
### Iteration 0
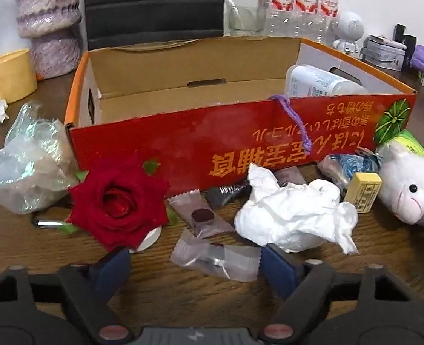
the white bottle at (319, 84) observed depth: 250mm.

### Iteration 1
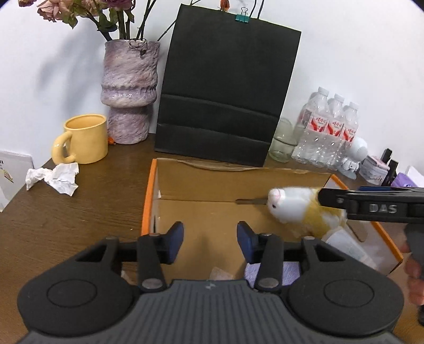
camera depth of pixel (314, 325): 36mm.
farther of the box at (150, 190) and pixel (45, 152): Pixel (45, 152).
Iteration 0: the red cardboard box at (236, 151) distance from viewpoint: 200mm.

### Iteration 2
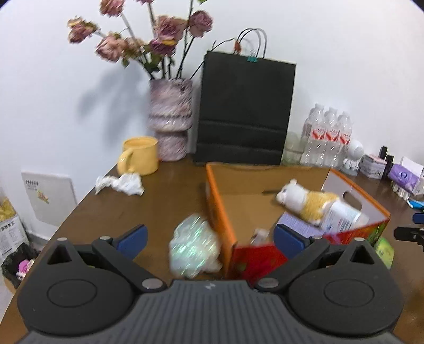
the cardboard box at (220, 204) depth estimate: 270mm.

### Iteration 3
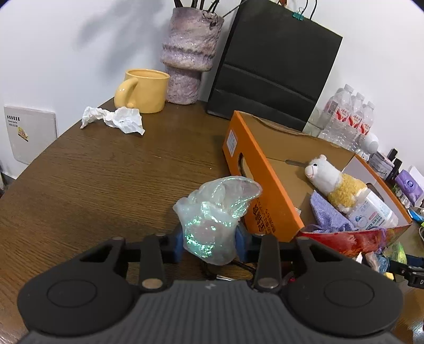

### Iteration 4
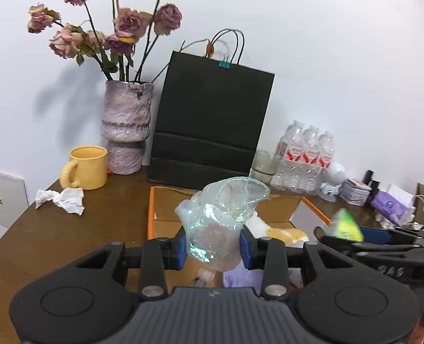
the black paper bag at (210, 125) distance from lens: 493mm.
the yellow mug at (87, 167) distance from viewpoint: 397mm.

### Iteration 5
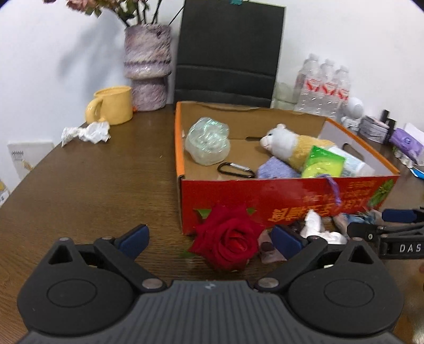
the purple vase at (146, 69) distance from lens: 419mm.
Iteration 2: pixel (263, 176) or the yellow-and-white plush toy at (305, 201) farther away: Pixel (263, 176).
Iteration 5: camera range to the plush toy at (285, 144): 298mm.
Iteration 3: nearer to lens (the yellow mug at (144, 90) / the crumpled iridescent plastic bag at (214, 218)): The crumpled iridescent plastic bag.
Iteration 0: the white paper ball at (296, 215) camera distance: 155mm.
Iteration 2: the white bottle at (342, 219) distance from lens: 282mm.
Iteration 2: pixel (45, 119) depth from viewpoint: 609mm.
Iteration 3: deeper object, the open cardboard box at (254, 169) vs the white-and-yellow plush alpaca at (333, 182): The white-and-yellow plush alpaca.
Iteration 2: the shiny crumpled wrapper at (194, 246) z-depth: 217mm.
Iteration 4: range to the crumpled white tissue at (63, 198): 342mm.
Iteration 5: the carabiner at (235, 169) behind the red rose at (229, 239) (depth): 154mm.
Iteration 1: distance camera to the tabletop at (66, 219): 224mm.
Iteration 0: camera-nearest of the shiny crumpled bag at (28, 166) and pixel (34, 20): The shiny crumpled bag at (28, 166).
